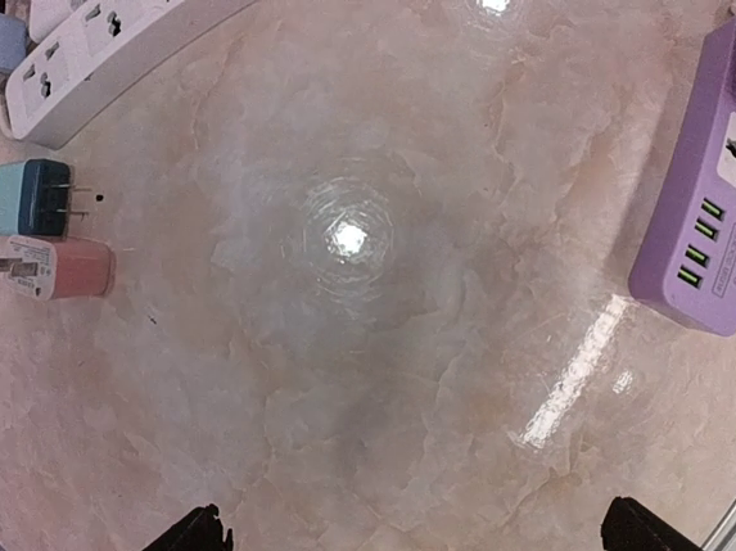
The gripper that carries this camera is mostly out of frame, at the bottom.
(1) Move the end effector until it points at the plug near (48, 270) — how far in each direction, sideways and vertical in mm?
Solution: left: 161 mm, up: 33 mm
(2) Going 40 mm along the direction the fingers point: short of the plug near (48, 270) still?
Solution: yes
